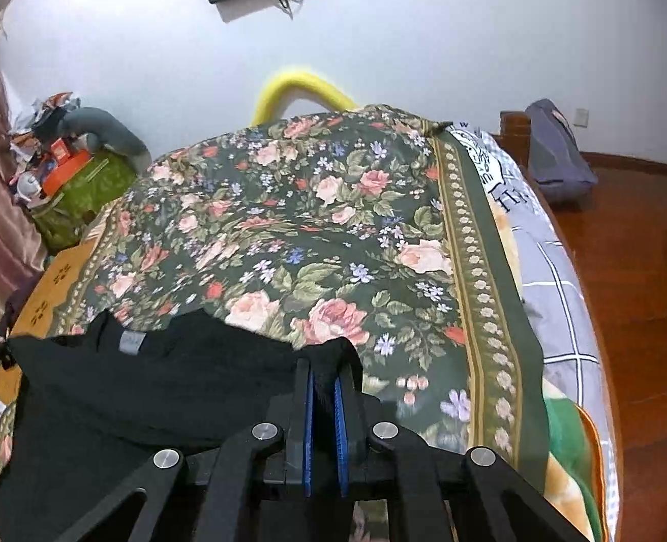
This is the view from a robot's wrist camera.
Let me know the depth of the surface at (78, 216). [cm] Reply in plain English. Looks like 114.3cm.
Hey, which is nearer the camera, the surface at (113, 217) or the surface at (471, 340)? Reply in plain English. Pretty sure it's the surface at (471, 340).
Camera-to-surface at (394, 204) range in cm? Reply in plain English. It's 37.6cm away.
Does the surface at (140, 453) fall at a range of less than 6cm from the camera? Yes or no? no
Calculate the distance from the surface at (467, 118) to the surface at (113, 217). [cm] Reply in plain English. It's about 131.5cm.
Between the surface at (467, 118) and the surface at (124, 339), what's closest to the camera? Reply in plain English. The surface at (124, 339) is closer to the camera.
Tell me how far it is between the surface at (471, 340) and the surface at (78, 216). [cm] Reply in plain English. About 166.7cm apart.
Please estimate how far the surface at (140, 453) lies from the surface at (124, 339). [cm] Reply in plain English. ~13.4cm
